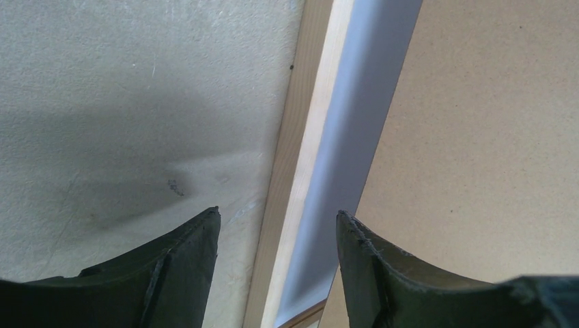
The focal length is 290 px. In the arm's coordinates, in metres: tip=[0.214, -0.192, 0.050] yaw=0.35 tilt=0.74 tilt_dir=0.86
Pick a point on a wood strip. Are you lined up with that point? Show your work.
Wood strip: pixel (294, 184)
Spot straight below the gripper: (240, 183)
Error right in the image: about 0.031 m
Error up in the image: about -0.007 m
Image right, in the arm's axes = (cos(yaw), sin(yaw)) = (cos(0.35), sin(0.35)) = (0.939, 0.343)
Image up, in the arm's axes = (-sin(yaw), cos(yaw)) = (-0.343, 0.939)
Move = error right * image right + error up * image up = 0.031 * (0.939, 0.343) + (-0.007) * (-0.343, 0.939) = (0.032, 0.004) m
Goal = tip + move = (0.214, -0.192) + (0.032, 0.004) = (0.246, -0.188) m
Length of the move = sqrt(0.032^2 + 0.004^2) = 0.032 m
Lined up (within 0.02 m)? 0.032 >= 0.02, so no
